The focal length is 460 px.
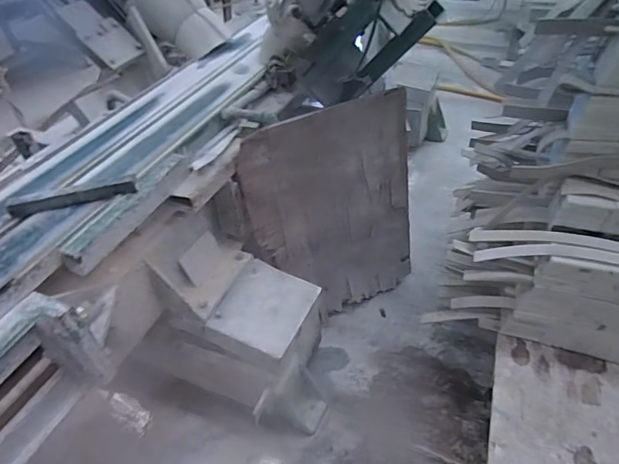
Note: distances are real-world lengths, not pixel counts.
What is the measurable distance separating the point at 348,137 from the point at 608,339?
2.857ft

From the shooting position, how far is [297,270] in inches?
60.30

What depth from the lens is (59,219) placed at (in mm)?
1027

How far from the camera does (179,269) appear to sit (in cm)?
126.4

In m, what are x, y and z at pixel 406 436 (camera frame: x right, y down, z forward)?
(0.290, 0.607, 1.345)

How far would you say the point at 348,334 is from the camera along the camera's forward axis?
1.60 meters

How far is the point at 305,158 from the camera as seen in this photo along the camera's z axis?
1335 millimetres

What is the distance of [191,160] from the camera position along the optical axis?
3.960ft

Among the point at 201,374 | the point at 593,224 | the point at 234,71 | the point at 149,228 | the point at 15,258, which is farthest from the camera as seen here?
the point at 234,71

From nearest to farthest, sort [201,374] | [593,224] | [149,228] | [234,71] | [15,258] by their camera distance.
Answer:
1. [15,258]
2. [593,224]
3. [149,228]
4. [201,374]
5. [234,71]

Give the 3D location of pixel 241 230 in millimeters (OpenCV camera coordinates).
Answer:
(-205, -5, 1391)

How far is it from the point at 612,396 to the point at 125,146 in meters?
1.42

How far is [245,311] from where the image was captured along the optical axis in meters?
1.27

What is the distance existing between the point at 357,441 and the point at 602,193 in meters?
0.96

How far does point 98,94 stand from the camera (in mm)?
1557

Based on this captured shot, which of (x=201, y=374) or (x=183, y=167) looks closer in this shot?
(x=183, y=167)

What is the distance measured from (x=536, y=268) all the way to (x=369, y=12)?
0.74 m

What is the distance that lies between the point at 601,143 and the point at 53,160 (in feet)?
4.45

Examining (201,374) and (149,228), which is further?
(201,374)

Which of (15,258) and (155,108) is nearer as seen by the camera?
(15,258)

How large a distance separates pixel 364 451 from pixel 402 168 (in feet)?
2.89

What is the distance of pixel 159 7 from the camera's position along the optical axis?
164.0cm

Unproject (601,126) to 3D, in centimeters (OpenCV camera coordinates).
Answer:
(65.7, -23.7, 100.1)
